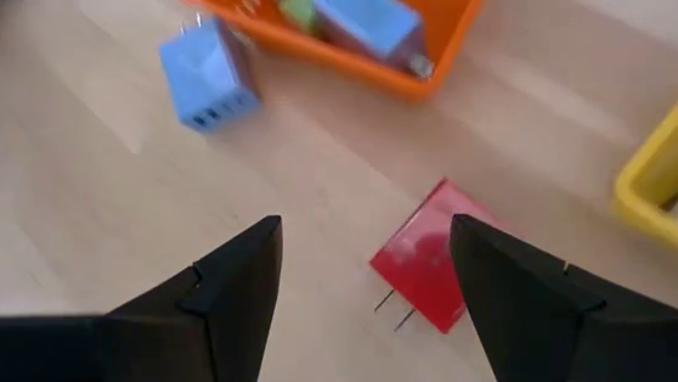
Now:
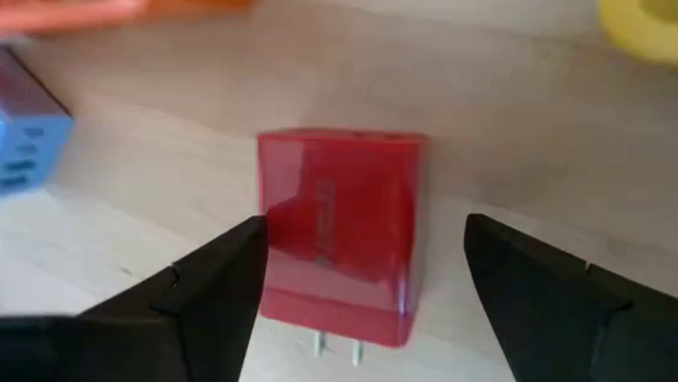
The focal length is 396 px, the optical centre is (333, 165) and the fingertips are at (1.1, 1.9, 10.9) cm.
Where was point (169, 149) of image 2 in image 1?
[322, 156]
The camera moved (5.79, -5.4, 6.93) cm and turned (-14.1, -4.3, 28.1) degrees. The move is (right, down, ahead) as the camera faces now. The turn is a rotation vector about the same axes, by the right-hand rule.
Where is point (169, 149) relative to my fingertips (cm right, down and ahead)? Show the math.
Same point in image 1: (322, 156)
Lens distortion: small
Without the rotation = (322, 156) rotated by (14.1, 4.3, -28.1) degrees = (324, 59)
Shift in x = 324 - 169 = 155 px
Pixels from centre = 324 - 333 = -9 px
Depth = (focal length · move right - pixels from centre · move ahead) / shift = (396 · 5.79 - (-9) · 6.93) / 155 = (2292.84 - (-62.37)) / 155 = 2355.21 / 155 = 15.2 cm
Right of the camera = (x - centre x) · depth / focal length = (169 - 333) · 15.2 / 396 = -6.3 cm
Down from the camera = (y - centre y) · depth / focal length = (149 - 165) · 15.2 / 396 = -0.6 cm
From the fingertips = (right, down, depth) - fingertips = (-6.3, -0.6, 15.2) - (1.1, 1.9, 10.9) = (-7.4, -2.5, 4.3) cm
Between the fingers? no
